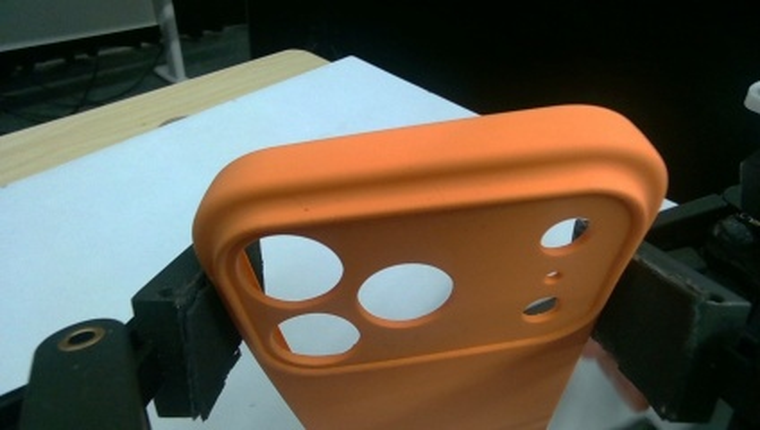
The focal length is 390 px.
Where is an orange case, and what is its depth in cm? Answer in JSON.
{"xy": [449, 206], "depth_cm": 5.7}
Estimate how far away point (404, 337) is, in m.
0.080
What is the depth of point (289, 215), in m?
0.058
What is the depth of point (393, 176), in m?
0.056
